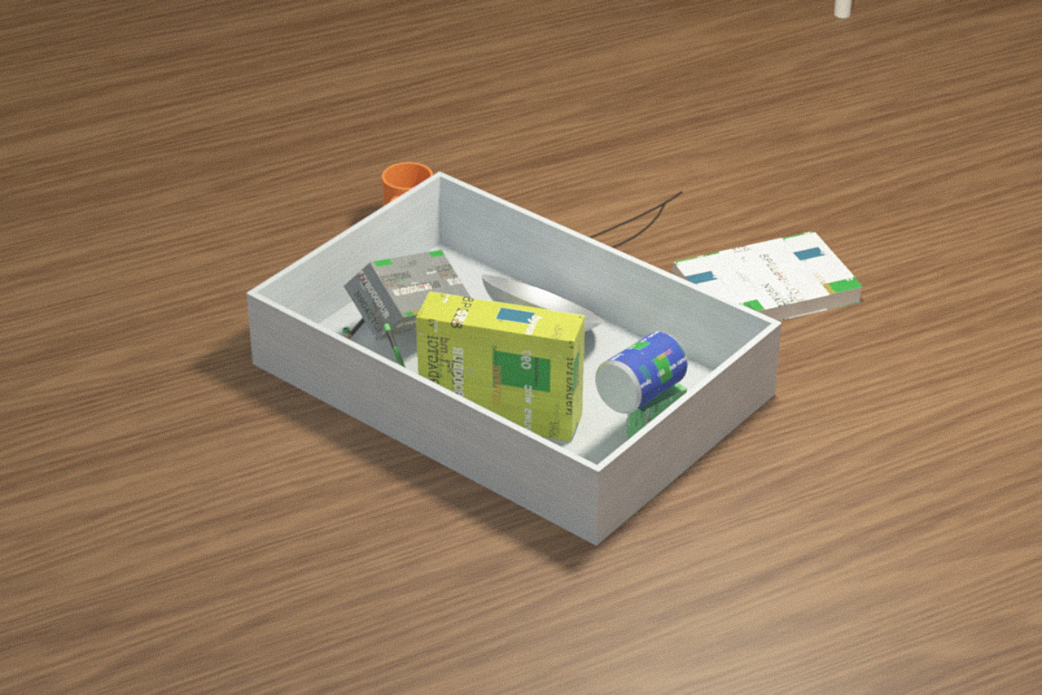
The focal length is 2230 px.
What distance is there between the box @ (401, 290) and the book @ (776, 277) in m? -> My estimate is 0.56m.
What's the range from the camera to the pencil @ (394, 345) in m? -> 2.98m or so.
What's the camera depth reading for the box @ (401, 290) in m? -> The camera is 3.02m from the box @ (401, 290).
Please verify whether the lens is less than 7m from the book @ (776, 277). -> Yep.
